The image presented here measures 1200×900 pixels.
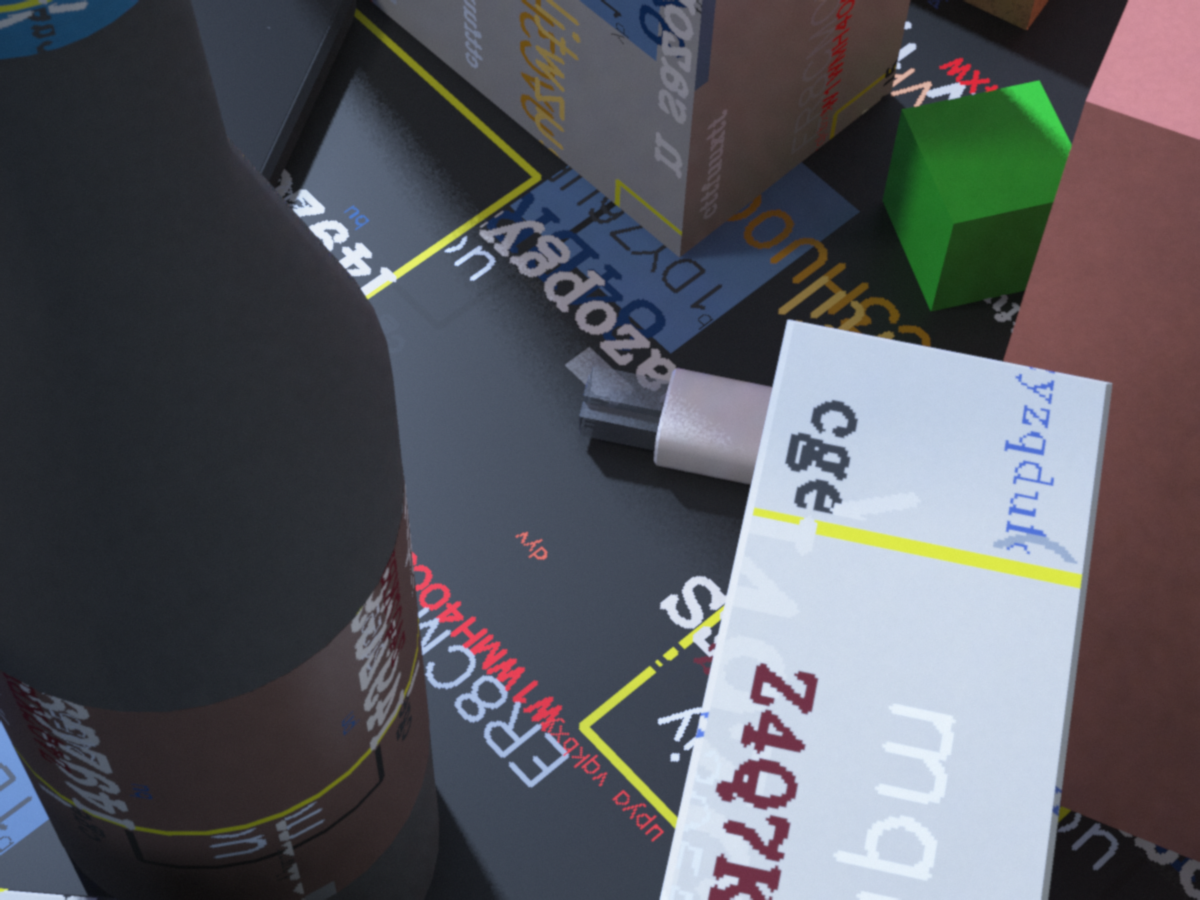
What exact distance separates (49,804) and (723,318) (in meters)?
0.18

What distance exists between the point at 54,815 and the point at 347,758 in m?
0.05

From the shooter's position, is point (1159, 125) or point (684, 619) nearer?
point (1159, 125)

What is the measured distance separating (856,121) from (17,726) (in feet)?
0.80

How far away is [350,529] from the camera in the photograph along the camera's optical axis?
0.846 ft

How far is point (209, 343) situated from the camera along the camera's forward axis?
229 millimetres

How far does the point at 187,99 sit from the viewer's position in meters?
0.21

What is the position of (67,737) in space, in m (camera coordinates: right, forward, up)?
(-0.066, 0.278, -0.036)

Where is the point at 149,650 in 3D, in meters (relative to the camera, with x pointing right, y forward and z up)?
(-0.051, 0.253, -0.023)

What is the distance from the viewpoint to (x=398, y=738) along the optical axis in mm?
315

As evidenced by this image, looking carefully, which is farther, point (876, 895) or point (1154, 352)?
point (1154, 352)

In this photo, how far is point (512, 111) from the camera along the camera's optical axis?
460 mm

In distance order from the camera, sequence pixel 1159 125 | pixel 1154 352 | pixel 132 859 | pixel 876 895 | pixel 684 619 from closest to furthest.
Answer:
pixel 876 895 < pixel 1159 125 < pixel 1154 352 < pixel 132 859 < pixel 684 619

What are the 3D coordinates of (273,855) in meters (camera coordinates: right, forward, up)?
(-0.045, 0.311, -0.056)

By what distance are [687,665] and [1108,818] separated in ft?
0.25

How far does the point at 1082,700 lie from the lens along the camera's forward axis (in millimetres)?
354

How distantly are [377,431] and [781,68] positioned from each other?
0.19 m

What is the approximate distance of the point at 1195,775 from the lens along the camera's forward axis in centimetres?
35.8

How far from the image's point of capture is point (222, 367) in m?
0.23

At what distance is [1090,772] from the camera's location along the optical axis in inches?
14.65

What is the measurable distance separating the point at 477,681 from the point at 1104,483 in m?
0.13

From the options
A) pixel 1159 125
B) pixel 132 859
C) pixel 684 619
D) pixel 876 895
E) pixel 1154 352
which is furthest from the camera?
pixel 684 619
